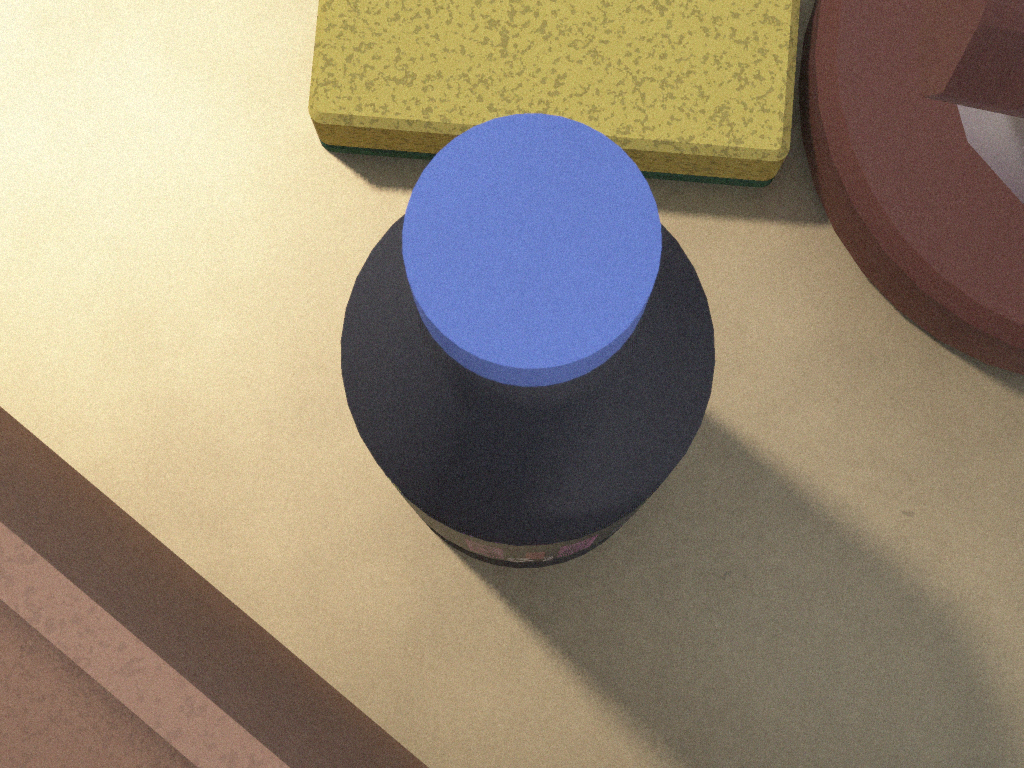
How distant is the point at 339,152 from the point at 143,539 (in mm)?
101

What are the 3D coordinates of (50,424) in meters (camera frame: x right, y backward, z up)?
(-0.104, -0.469, -0.009)

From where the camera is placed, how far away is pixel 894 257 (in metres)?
0.441

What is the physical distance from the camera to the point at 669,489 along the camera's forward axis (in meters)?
0.467

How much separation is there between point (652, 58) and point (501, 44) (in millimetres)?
33

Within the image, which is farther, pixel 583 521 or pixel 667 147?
pixel 667 147

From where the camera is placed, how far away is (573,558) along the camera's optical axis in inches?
18.20

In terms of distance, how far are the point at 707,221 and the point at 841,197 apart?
3.6cm

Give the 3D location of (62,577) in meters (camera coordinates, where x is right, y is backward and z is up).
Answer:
(-0.064, -0.296, -0.028)

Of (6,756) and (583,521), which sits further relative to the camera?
(6,756)

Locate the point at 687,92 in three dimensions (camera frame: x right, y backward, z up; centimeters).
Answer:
(3.8, -44.8, 6.3)

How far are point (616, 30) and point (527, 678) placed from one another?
0.144 metres

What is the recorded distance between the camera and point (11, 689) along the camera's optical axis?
1.506ft

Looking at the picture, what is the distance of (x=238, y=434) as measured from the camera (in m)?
0.469

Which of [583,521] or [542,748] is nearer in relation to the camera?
[583,521]

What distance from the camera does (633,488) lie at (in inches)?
12.71

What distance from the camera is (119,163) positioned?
1.564 ft

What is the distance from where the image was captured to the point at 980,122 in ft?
1.404

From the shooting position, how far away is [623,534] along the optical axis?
466mm

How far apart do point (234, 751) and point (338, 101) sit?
0.192 meters

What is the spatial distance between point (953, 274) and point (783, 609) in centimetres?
8.5
